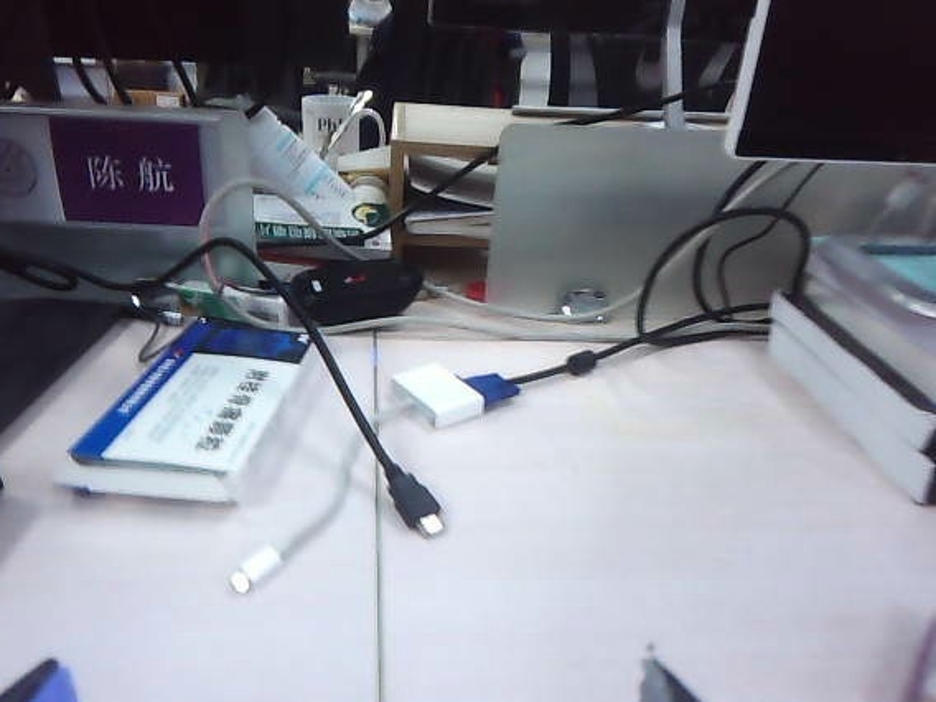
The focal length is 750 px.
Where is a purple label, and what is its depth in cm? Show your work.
Location: (124, 172)
Opposite edges: (56, 168), (201, 174)
Span in the image = √((201 − 56)² + (174 − 168)²) = 145 px
Physical span ≈ 10.7 cm
Distance from the camera = focal length × physical span ÷ span in the image = 750 × 10.7 ÷ 145 = 55.3 cm
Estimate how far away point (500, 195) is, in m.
0.598
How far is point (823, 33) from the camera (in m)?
0.401
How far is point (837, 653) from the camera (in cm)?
33.4
